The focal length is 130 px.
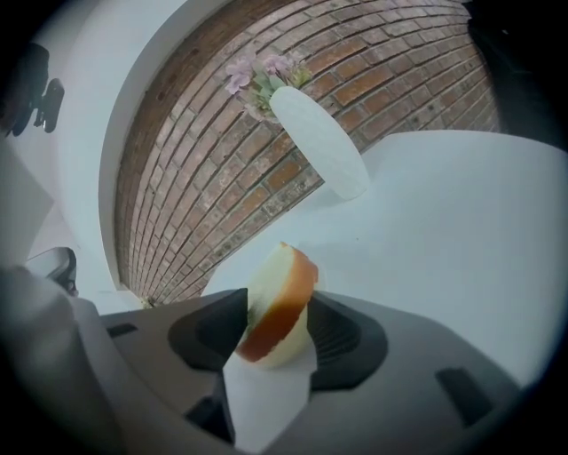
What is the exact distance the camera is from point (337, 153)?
16.9 cm

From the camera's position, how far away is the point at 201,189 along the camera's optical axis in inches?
16.30

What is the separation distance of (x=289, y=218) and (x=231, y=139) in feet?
0.932

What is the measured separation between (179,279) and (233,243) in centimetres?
54.5

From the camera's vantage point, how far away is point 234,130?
1.052ft

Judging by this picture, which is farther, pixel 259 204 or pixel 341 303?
pixel 259 204

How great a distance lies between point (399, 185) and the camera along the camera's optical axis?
142 millimetres

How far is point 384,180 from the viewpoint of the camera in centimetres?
17.4

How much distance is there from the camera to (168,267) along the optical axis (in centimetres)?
65.2

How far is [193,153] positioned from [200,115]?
4.70 inches

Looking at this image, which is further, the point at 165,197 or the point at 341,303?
the point at 165,197

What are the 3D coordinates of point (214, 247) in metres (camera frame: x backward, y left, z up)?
(-0.528, 0.277, -0.088)

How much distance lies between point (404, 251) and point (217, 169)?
18.17 inches

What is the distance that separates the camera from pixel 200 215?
1.516 feet

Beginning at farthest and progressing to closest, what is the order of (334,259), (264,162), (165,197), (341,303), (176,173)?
1. (165,197)
2. (176,173)
3. (264,162)
4. (334,259)
5. (341,303)

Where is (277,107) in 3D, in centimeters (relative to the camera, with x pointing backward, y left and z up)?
(-15.9, 0.4, 17.6)

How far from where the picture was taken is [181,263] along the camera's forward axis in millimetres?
609
